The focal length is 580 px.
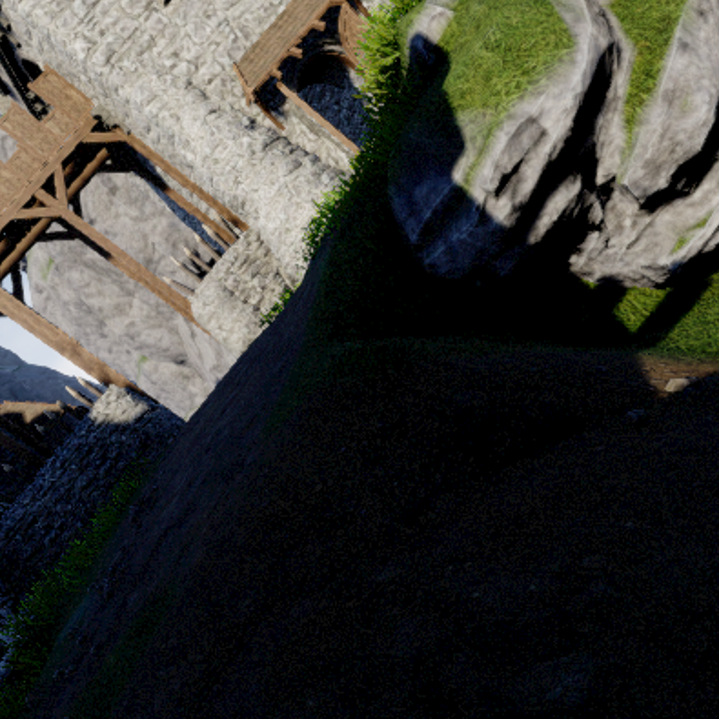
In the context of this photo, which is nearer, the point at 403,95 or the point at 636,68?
the point at 636,68

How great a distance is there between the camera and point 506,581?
11.4ft

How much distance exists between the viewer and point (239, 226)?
23.4m

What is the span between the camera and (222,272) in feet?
73.9

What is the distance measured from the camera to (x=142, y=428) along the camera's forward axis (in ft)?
68.3

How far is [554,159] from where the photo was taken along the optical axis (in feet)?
23.4

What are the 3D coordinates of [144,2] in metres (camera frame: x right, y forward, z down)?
(-7.30, 20.29, -11.93)

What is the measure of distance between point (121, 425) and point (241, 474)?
50.2ft

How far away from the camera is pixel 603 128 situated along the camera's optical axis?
7326mm

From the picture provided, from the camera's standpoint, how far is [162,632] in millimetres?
5544

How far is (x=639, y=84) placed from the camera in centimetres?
720

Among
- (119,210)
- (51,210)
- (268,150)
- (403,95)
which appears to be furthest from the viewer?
(119,210)

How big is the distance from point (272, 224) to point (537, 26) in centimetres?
1433

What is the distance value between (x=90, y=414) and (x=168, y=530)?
46.1 feet

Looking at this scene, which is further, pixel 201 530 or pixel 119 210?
pixel 119 210

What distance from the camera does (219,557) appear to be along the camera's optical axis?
5896 mm

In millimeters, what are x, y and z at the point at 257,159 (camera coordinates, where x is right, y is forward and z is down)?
(-3491, 20067, -6669)

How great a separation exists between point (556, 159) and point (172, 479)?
939cm

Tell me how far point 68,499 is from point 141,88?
1430 centimetres

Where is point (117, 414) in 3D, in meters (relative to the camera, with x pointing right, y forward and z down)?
(-8.83, 20.72, 2.04)

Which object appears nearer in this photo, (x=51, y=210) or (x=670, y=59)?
(x=670, y=59)

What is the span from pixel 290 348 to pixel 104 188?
4443 centimetres

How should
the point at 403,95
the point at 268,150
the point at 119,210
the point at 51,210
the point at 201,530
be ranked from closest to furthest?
1. the point at 201,530
2. the point at 403,95
3. the point at 268,150
4. the point at 51,210
5. the point at 119,210
